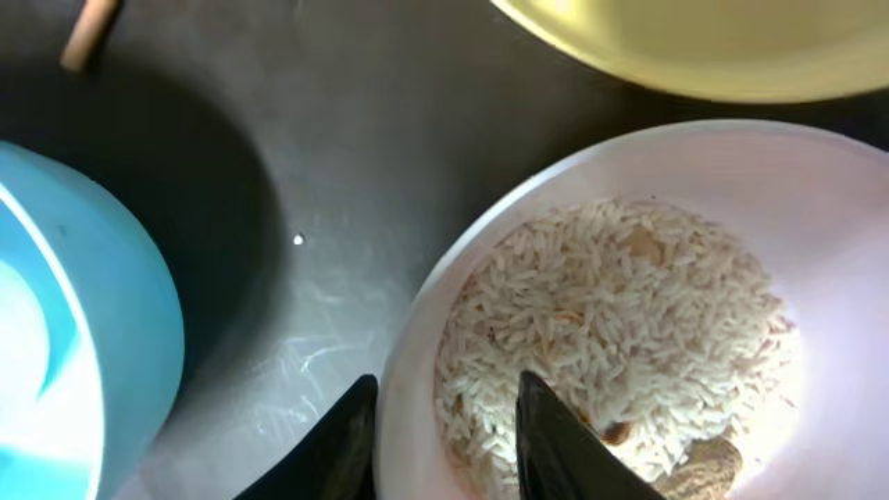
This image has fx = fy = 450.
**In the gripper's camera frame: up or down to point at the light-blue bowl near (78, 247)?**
Up

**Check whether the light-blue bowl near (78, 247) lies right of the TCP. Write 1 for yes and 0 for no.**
0

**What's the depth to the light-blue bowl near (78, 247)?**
3.4 in

